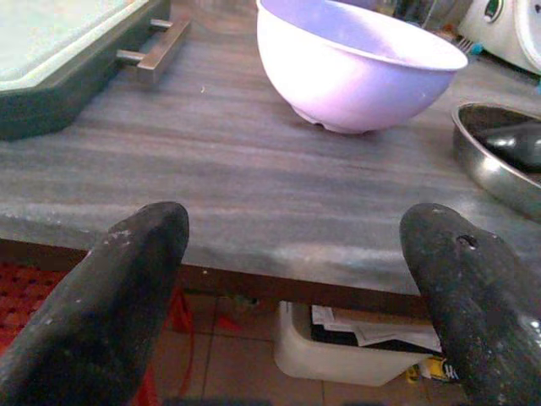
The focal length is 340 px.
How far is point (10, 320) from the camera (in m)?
0.319
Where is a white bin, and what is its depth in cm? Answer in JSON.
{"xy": [338, 347], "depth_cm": 64.0}
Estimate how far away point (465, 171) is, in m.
0.229
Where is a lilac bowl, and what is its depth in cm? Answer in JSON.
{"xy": [355, 68], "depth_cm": 18.0}
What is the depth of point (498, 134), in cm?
23.7
